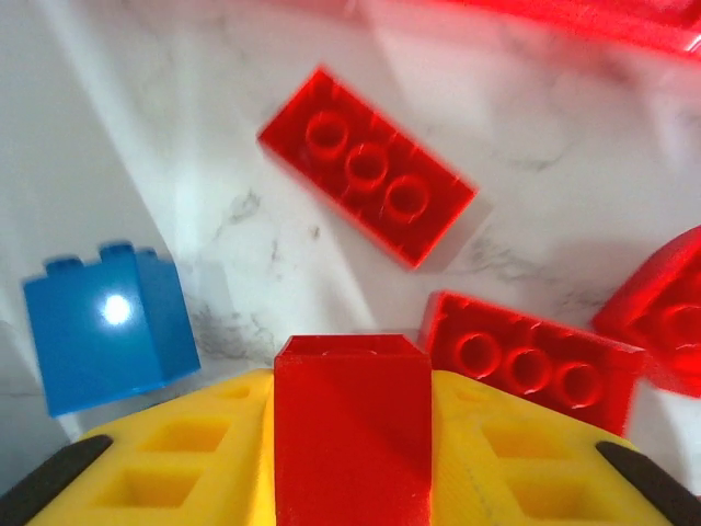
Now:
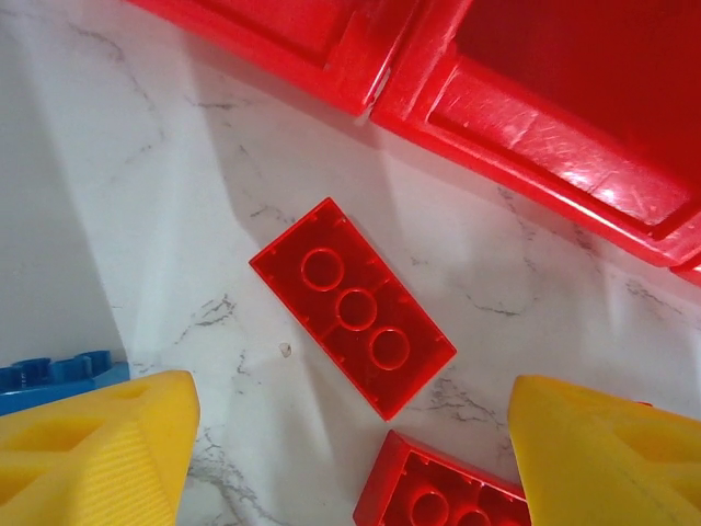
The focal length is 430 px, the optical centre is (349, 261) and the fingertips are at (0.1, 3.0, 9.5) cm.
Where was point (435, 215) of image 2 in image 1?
[443, 79]
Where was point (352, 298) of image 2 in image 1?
[362, 156]
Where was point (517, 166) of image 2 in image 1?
out of view
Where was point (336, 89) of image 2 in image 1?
out of view
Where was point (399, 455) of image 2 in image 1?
[436, 303]
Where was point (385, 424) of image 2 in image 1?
[418, 277]
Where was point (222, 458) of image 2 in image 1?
[272, 339]
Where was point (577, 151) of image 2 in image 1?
out of view
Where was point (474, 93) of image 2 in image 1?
out of view
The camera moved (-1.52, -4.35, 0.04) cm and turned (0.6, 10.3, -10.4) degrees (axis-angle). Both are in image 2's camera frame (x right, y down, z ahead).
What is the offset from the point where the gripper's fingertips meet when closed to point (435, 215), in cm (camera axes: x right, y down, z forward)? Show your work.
In image 1: (443, 79)
Lens distortion: small
Without the rotation = (443, 79) rotated by (-0.6, -10.3, 10.4) degrees = (394, 102)
Parallax in y = 102 − 215 = -113 px
Pixels from centre = 102 − 261 = -159 px
Depth = (focal length × move down − pixels from centre × move ahead) ÷ parallax = (430 × (-4.35) − (-159) × 0.04) ÷ (-113) = (-1870.5 − (-6.36)) ÷ (-113) = -1864.14 ÷ (-113) = 16.5 cm
Right of the camera = (x − centre x) × depth ÷ focal length = (435 − 349) × 16.5 ÷ 430 = 3.3 cm
Down from the camera = (y − centre y) × depth ÷ focal length = (215 − 261) × 16.5 ÷ 430 = -1.8 cm
From the fingertips = (right, down, depth) − fingertips = (3.3, -1.8, 16.5) − (0.1, 3.0, 9.5) = (3.2, -4.8, 7.0) cm
Would the fingertips close on that exact spot? no
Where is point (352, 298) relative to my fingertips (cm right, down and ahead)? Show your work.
In image 1: (362, 156)
Lens distortion: small
Without the rotation = (362, 156) rotated by (-0.6, -10.3, 10.4) degrees = (303, 157)
Parallax in y = 157 − 298 = -141 px
Pixels from centre = 157 − 261 = -104 px
Depth = (focal length × move down − pixels from centre × move ahead) ÷ parallax = (430 × (-4.35) − (-104) × 0.04) ÷ (-141) = (-1870.5 − (-4.16)) ÷ (-141) = -1866.34 ÷ (-141) = 13.2 cm
Right of the camera = (x − centre x) × depth ÷ focal length = (352 − 349) × 13.2 ÷ 430 = 0.1 cm
Down from the camera = (y − centre y) × depth ÷ focal length = (298 − 261) × 13.2 ÷ 430 = 1.1 cm
From the fingertips = (right, down, depth) − fingertips = (0.1, 1.1, 13.2) − (0.1, 3.0, 9.5) = (0.0, -1.9, 3.7) cm
Would the fingertips close on that exact spot? no
